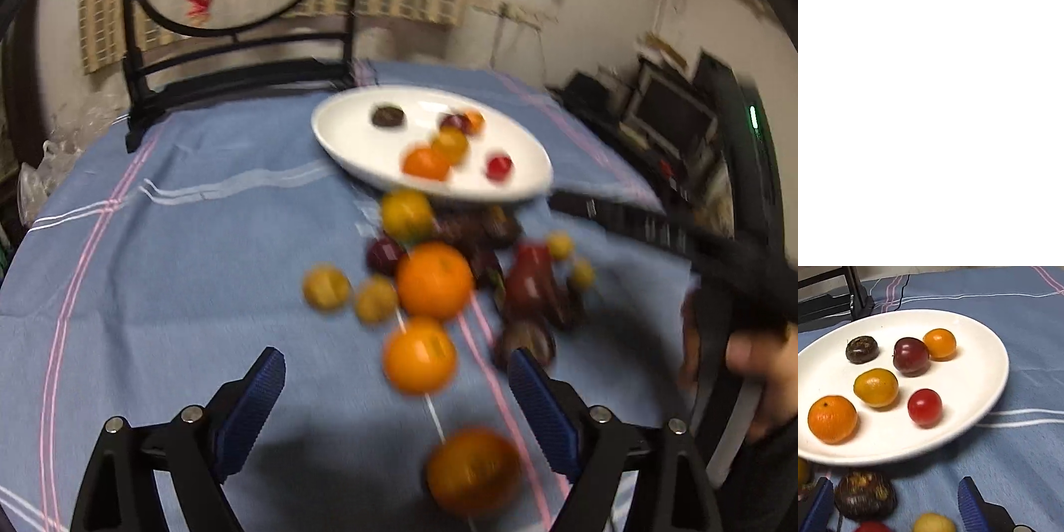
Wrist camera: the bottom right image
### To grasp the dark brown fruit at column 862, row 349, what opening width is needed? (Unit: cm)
4 cm

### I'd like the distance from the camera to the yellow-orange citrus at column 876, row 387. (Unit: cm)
23 cm

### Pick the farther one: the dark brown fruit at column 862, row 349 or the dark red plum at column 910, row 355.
The dark brown fruit

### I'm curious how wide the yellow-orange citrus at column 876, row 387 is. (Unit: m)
0.04 m

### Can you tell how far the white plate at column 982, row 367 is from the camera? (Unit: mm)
251 mm

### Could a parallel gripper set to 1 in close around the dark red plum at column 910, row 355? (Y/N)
N

